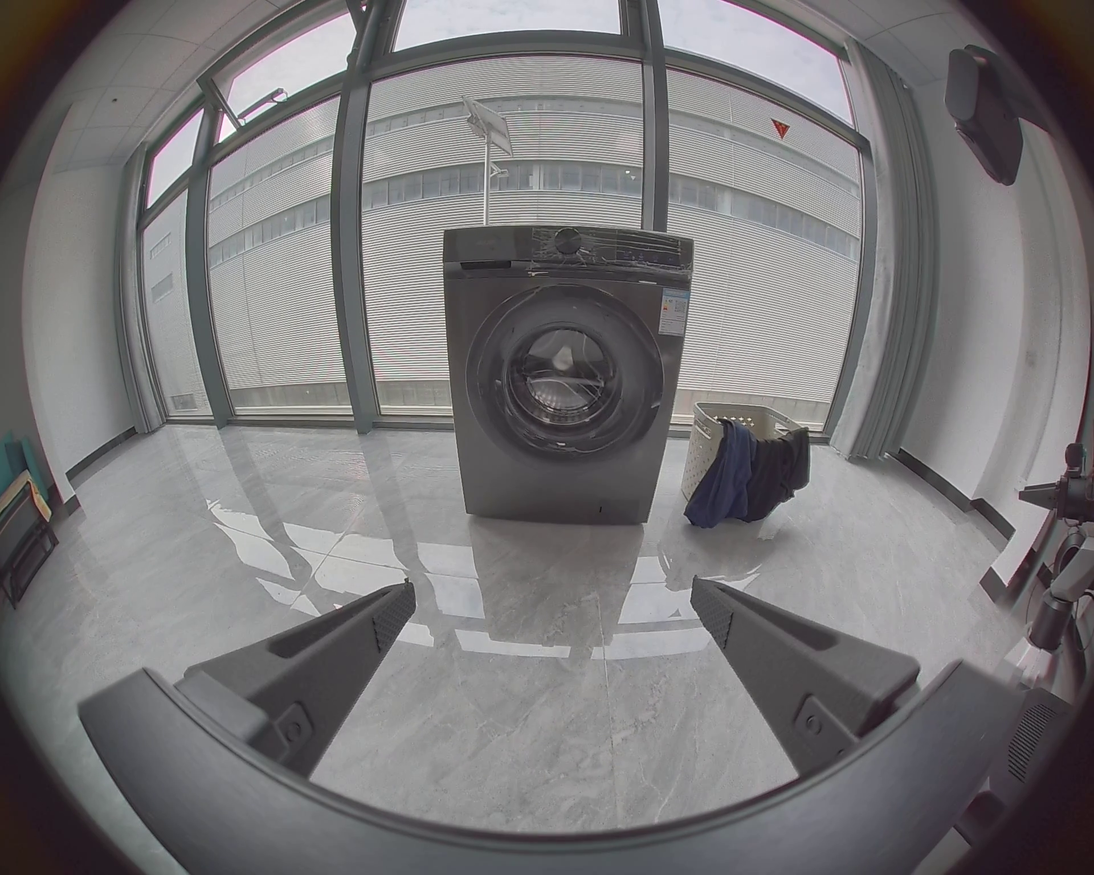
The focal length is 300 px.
**Question:** Would the beige laundry basket at pixel (x=769, y=424) get closer to the centre if the camera's view shifted right?
A) no B) yes
**Answer:** B

**Question:** A vertical line starts at the photo's centre and slides sideways. To reach a side edge without ever crossing the beige laundry basket at pixel (x=769, y=424), which way should it slide, left or right?
A) left B) right
**Answer:** A

